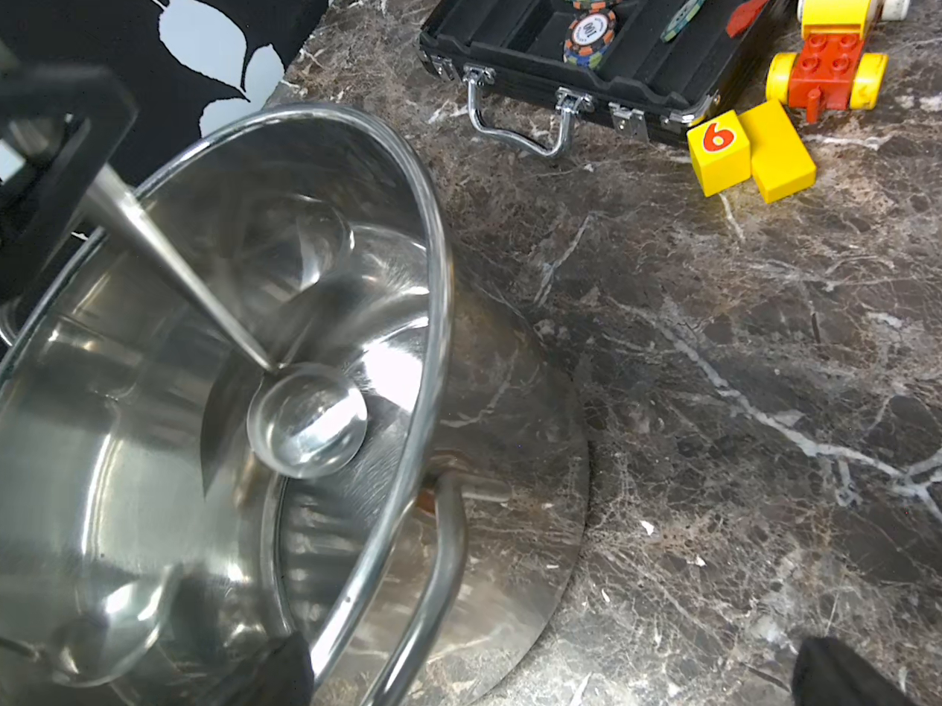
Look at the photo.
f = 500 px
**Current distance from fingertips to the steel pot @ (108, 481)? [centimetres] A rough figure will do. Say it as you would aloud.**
Twenty-nine centimetres.

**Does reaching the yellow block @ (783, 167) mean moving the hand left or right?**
Right.

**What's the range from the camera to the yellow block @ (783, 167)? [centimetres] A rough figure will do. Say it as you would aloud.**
Twenty-nine centimetres.

